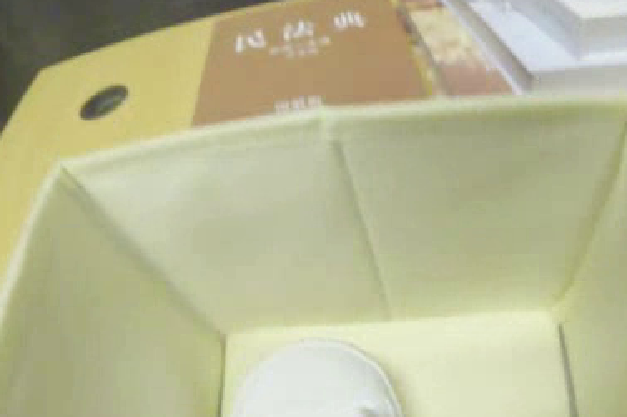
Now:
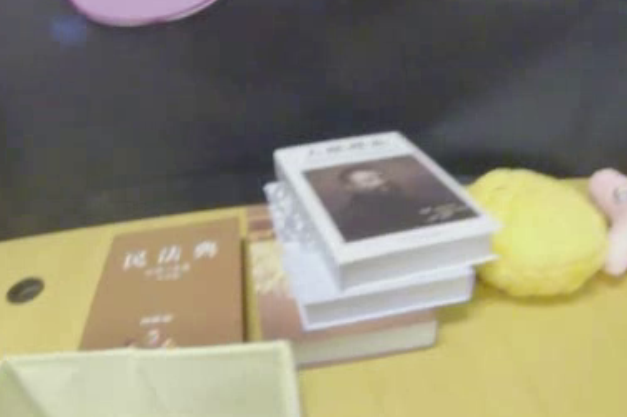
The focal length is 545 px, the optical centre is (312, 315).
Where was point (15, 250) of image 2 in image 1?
[86, 63]
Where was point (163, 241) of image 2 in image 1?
[285, 18]
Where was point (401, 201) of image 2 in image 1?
out of view
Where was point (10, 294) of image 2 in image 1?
[86, 110]
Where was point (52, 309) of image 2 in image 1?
[144, 116]
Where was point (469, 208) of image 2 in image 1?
out of view
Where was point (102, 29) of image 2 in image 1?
out of view
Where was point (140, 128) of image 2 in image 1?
out of view
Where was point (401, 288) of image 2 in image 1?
out of view
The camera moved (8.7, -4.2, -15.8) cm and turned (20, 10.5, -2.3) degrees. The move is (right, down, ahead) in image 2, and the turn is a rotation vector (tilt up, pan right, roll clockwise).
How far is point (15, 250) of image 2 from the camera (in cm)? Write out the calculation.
In image 1: (86, 63)
Lens distortion: too large to triangulate
Estimated depth: about 77.0 cm
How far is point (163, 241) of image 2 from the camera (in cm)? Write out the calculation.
In image 1: (285, 18)
Lens distortion: too large to triangulate
Estimated depth: about 67.3 cm
